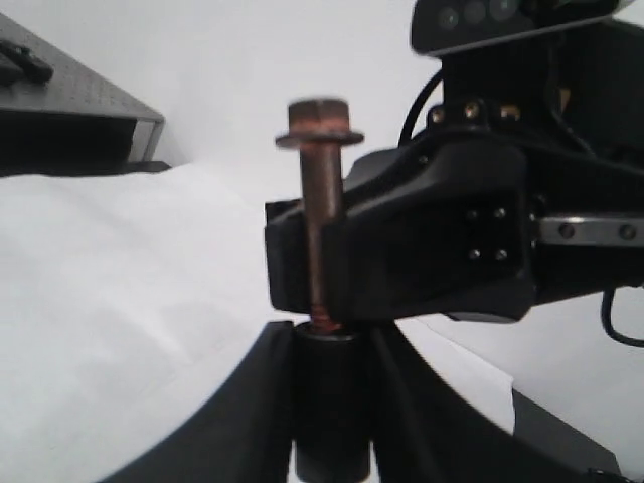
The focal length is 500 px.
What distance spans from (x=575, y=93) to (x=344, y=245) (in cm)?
9.8

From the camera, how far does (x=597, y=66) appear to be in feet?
0.496

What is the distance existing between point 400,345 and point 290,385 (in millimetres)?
24

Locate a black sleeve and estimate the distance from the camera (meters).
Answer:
(326, 428), 0.104 meters

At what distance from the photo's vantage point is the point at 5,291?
1.282 feet

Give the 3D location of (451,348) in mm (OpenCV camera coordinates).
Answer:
(171, 171, 662)

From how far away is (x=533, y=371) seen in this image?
2.115 feet

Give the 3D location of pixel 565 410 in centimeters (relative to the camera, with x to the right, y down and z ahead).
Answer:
(30.9, 24.2, 63.9)

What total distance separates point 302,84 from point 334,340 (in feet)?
2.061

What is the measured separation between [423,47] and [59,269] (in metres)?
0.396

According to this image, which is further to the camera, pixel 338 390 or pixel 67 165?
pixel 67 165

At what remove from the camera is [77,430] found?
1.039 feet

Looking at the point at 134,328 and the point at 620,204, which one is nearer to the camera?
the point at 620,204

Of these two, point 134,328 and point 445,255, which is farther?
point 134,328

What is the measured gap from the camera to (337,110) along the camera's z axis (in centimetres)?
10.4

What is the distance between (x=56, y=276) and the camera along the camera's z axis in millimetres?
435

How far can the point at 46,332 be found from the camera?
0.375 meters

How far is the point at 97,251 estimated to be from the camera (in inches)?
19.33
